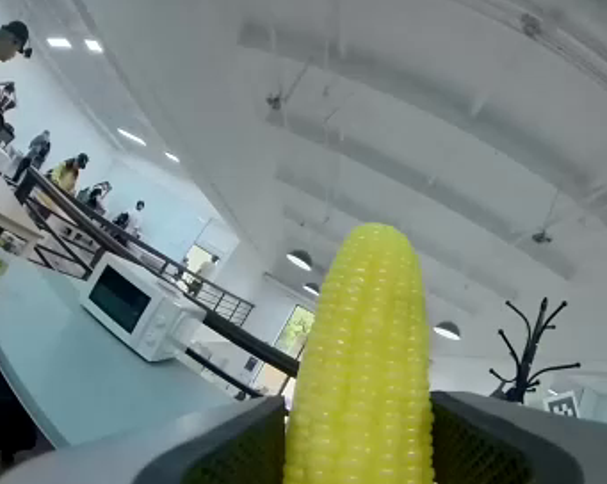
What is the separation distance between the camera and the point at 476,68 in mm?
1783

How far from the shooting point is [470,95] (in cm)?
201.4

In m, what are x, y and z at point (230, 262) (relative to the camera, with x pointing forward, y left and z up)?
(6.226, 1.681, -0.456)

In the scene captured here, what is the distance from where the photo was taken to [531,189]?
7.653ft

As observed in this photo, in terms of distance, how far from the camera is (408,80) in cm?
230.2

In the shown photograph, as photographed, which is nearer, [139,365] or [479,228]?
[139,365]

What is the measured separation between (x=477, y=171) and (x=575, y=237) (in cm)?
153.1

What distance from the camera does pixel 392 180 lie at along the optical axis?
3735mm

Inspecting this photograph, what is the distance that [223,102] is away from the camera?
3.294 metres

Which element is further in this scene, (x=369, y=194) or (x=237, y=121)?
(x=369, y=194)

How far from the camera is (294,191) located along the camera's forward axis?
545.0 centimetres

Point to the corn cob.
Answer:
(355, 436)

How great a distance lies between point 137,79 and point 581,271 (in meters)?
5.607

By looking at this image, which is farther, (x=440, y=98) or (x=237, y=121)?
(x=237, y=121)

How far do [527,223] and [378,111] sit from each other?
238.5cm

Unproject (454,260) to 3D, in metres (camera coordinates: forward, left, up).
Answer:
(4.237, -2.632, -0.301)

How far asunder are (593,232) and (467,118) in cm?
206.7

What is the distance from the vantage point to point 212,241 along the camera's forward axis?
20.821 feet
